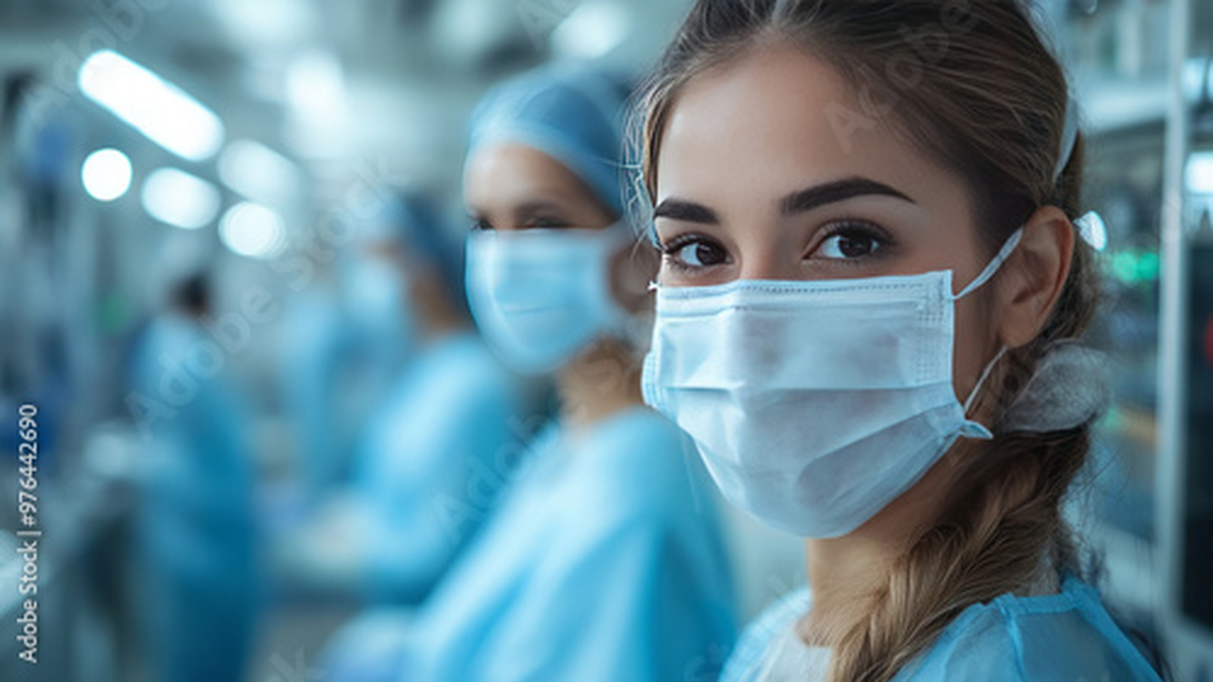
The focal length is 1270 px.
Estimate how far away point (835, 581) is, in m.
0.686
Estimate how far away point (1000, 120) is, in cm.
62.0
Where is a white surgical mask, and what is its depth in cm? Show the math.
Position in the image: (813, 389)
Endpoints: (648, 389), (983, 379)
Apparent size = √((983 - 648)² + (389 - 379)²) = 335 px
Real size ≈ 16.7 cm
Distance = focal length · real size / apparent size = 1270 · 16.7 / 335 = 63.3 cm
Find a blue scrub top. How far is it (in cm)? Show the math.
Position in the image: (974, 641)
Endpoints: (736, 651), (1129, 641)
Apparent size = √((1129 - 736)² + (651 - 641)²) = 393 px
Real size ≈ 18.5 cm
Distance = focal length · real size / apparent size = 1270 · 18.5 / 393 = 59.8 cm
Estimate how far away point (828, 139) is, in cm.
60.5
